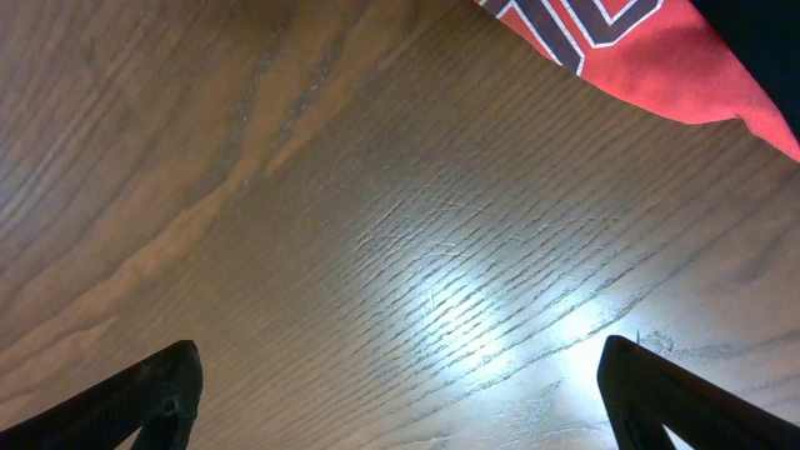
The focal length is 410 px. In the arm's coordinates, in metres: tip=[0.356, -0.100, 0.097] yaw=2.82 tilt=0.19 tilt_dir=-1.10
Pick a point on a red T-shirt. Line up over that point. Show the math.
Red T-shirt: pixel (643, 48)
Spot straight below the gripper: (427, 229)
Offset right in the image ≈ 0.082 m
Offset up in the image ≈ 0.081 m
Image right, in the arm's axes = (cos(yaw), sin(yaw)) = (cos(2.82), sin(2.82)) = (-0.949, 0.316)
Image up, in the arm's axes = (-sin(yaw), cos(yaw)) = (-0.316, -0.949)
Move = offset right × image right + offset up × image up = 0.082 × (-0.949, 0.316) + 0.081 × (-0.316, -0.949) = (-0.103, -0.051) m
Goal = tip + move = (0.356, -0.100) + (-0.103, -0.051) = (0.253, -0.151) m
Distance to move = √((-0.103)² + (-0.051)²) = 0.115 m
Lined up to begin with (within 0.02 m)? 0.115 ≥ 0.02, so no
